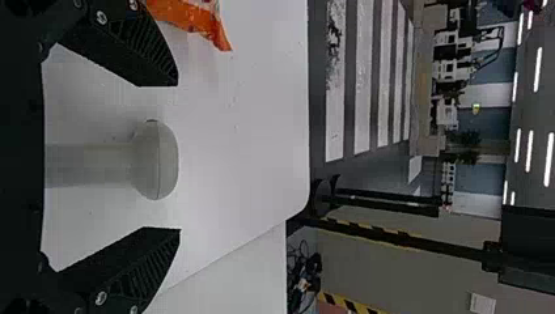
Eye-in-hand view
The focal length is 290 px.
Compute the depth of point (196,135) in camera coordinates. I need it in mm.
Roughly 341 mm.
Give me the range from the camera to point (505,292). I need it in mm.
Roughly 1717 mm.
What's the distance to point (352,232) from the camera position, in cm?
Roughly 142 cm.
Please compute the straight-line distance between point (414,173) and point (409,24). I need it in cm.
Roughly 342 cm.
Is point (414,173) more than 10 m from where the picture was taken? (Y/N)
N.
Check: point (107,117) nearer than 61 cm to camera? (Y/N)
Y.
